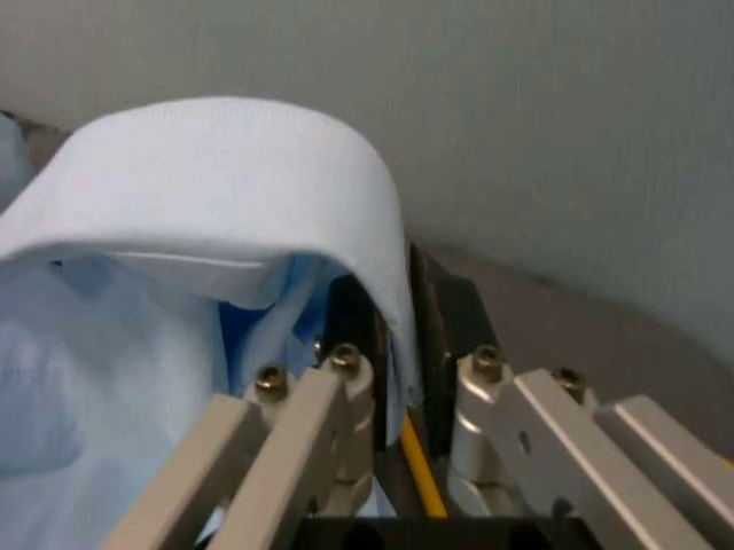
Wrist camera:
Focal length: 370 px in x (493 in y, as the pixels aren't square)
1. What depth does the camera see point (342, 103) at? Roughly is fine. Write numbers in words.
Thirty-five centimetres
